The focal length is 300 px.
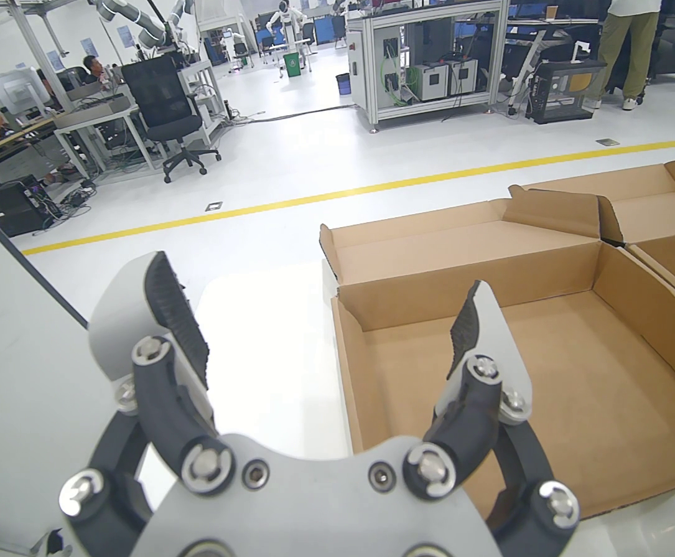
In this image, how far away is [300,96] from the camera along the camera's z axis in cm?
429.1

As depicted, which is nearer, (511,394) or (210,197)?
(511,394)

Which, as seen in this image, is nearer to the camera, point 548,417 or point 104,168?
point 548,417

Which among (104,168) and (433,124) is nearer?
(433,124)

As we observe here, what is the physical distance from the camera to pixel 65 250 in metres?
2.184

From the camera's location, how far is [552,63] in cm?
243.8

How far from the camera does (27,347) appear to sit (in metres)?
0.401

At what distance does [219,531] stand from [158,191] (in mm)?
3320

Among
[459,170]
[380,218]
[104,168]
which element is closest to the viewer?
[380,218]

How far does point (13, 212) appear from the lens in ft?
8.113

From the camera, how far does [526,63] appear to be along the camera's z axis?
2.638 meters

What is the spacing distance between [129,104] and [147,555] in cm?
400.0

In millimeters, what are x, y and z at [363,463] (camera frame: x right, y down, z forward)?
(5, 39, 64)

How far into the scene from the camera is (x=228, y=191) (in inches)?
98.00

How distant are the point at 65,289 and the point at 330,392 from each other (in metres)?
2.350

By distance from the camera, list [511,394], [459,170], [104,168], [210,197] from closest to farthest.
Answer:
1. [511,394]
2. [459,170]
3. [210,197]
4. [104,168]

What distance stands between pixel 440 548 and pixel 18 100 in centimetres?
519.7

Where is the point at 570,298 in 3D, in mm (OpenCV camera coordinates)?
(282, 24, 367)

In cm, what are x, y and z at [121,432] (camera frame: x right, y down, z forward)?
(-5.8, 4.1, 7.4)

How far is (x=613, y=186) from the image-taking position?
0.531 m

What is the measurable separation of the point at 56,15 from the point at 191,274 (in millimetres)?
4767

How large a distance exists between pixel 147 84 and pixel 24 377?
10.835ft

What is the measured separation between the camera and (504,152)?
7.573 feet
